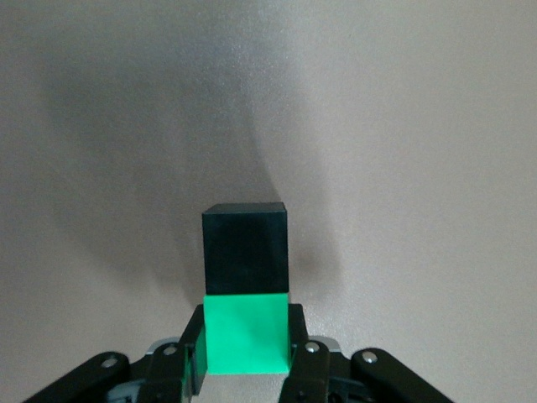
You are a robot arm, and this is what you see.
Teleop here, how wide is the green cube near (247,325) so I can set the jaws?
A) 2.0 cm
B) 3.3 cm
B)

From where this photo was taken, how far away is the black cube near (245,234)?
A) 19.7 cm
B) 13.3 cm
B)

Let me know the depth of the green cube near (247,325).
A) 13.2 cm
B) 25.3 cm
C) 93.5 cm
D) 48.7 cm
A)

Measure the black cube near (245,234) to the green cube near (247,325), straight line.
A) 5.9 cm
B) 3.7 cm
B)

